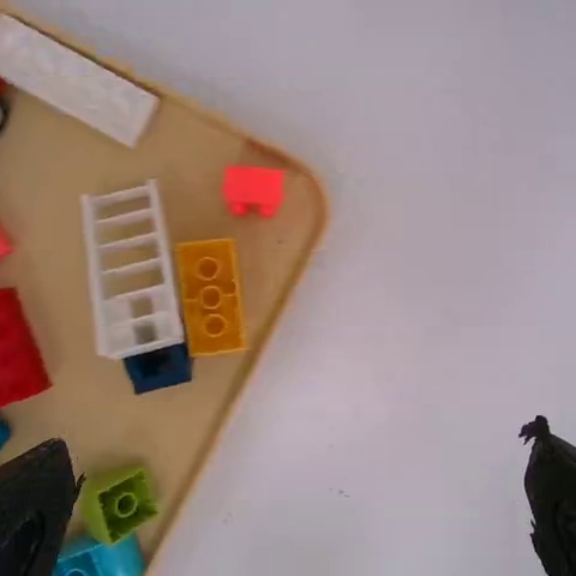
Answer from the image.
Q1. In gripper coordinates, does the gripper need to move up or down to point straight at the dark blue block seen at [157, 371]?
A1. down

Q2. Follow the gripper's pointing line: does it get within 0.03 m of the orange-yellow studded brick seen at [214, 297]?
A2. no

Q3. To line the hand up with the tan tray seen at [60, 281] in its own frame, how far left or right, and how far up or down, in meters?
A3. 0.144 m left, 0.045 m down

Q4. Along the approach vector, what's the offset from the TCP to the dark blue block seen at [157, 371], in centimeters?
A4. roughly 14.1 cm

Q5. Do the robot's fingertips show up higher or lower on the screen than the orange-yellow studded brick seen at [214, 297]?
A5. lower

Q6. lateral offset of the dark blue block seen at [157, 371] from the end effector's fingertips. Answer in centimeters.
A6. 7.7 cm left

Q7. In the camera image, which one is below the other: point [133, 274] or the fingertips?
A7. the fingertips

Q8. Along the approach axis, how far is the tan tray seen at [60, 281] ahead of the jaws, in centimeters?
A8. roughly 18.6 cm

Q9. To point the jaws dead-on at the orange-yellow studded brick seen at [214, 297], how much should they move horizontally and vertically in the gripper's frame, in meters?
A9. 0.048 m left, 0.047 m down

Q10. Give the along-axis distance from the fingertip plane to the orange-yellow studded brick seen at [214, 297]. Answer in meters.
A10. roughly 0.169 m

